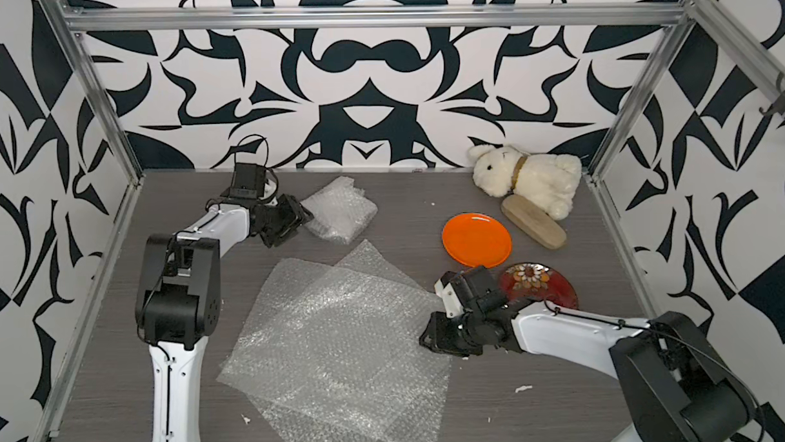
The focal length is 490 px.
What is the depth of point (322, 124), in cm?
116.6
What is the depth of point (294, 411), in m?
0.85
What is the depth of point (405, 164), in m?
1.27
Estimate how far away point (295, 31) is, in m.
0.99
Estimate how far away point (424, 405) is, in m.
0.86
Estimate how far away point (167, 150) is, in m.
1.22
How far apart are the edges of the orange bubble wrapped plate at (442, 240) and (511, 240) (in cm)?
15.2
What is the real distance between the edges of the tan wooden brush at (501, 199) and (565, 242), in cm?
16.9
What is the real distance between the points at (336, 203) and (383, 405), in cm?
45.7
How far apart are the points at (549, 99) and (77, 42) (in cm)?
101.6
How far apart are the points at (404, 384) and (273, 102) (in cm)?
66.9
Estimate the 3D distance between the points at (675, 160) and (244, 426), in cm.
98.9
